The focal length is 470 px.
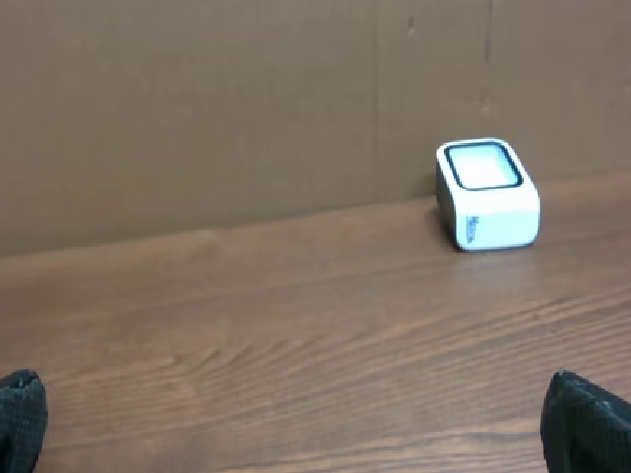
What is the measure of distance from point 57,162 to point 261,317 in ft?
1.18

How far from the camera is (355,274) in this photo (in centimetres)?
51.7

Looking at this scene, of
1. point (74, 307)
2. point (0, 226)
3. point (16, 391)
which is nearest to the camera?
point (16, 391)

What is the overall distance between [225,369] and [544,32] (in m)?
0.56

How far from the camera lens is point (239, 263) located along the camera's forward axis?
55.5 centimetres

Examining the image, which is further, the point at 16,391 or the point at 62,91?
the point at 62,91

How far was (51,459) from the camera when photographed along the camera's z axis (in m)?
0.33

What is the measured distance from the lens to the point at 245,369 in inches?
15.74

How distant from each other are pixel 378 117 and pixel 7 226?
0.53 m

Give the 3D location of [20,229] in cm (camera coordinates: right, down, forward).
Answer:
(-40.9, -1.0, 62.5)

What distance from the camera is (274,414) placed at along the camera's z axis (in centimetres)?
35.6

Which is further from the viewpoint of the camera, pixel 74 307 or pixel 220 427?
pixel 74 307

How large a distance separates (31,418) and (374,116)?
58.2cm

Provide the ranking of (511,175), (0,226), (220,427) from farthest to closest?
(0,226)
(511,175)
(220,427)

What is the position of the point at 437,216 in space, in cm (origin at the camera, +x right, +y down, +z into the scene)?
(15.7, -2.6, 61.8)

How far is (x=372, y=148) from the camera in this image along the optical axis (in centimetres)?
63.9

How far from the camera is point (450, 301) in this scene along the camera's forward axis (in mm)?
463

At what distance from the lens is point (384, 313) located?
1.490 ft

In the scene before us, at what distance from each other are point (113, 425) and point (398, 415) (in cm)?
21.8

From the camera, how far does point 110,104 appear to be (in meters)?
0.57

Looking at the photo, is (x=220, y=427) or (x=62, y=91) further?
(x=62, y=91)

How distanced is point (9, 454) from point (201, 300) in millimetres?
422

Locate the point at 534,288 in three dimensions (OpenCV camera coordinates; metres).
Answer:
(0.212, 0.050, 0.469)
